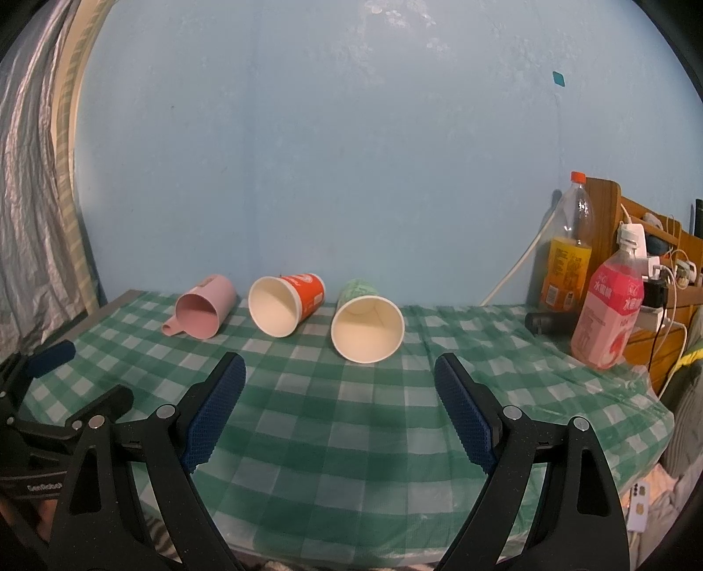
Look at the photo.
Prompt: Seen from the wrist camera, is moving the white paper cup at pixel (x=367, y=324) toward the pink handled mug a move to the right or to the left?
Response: left

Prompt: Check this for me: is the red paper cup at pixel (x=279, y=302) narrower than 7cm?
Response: no

